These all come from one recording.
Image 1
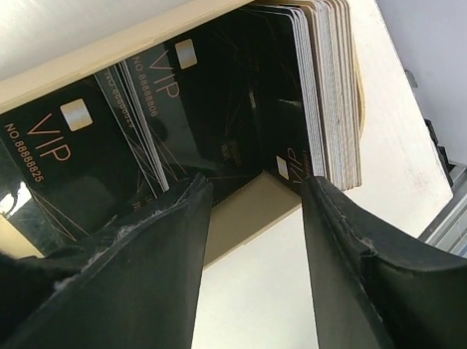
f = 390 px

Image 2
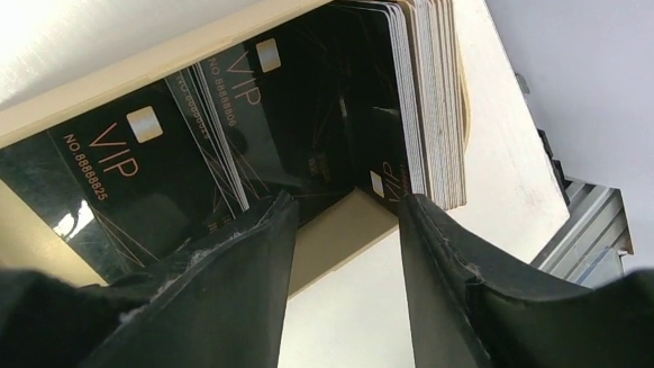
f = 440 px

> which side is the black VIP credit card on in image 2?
left
